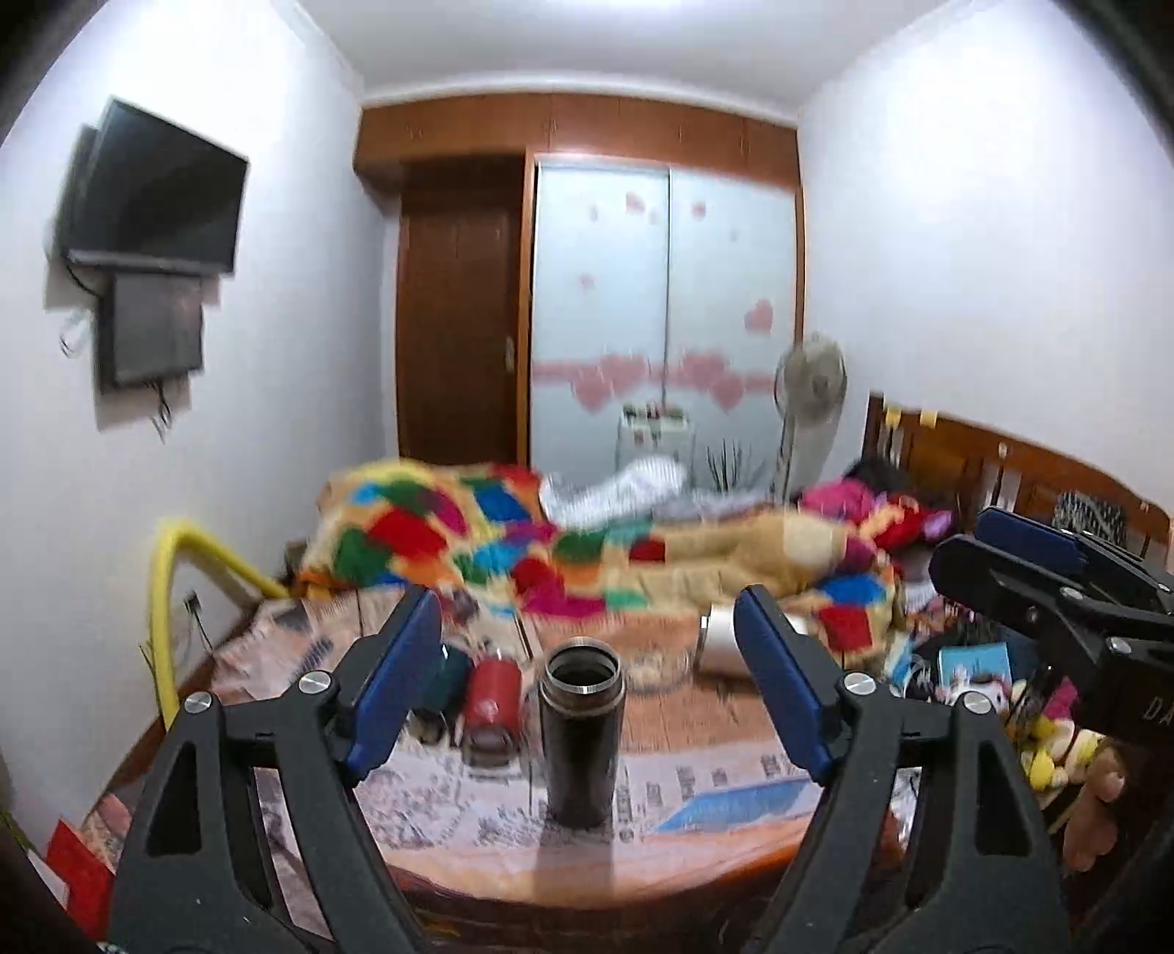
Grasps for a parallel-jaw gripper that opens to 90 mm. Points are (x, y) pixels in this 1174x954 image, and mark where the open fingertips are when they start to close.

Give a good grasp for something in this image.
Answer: [[526, 693], [638, 694]]

